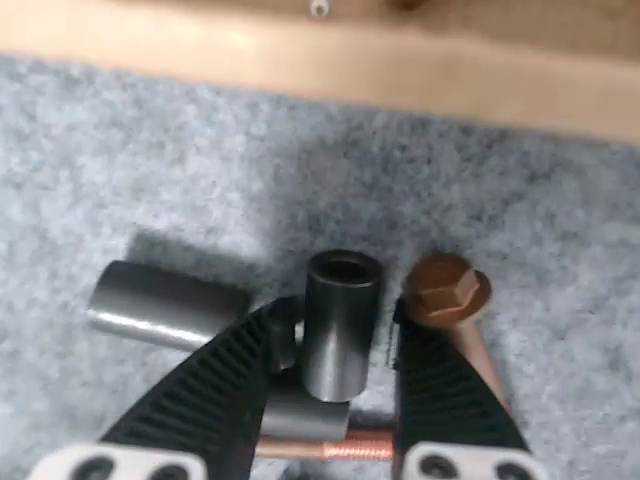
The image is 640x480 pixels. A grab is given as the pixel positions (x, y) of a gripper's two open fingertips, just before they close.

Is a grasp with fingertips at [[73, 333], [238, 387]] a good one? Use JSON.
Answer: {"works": false, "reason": "misses"}

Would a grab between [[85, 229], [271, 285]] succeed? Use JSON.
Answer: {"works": false, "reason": "slips"}

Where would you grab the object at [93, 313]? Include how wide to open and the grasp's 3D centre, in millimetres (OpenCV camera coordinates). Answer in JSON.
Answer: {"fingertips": [[159, 357], [185, 237]], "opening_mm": 38, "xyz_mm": [-42, 16, 119]}

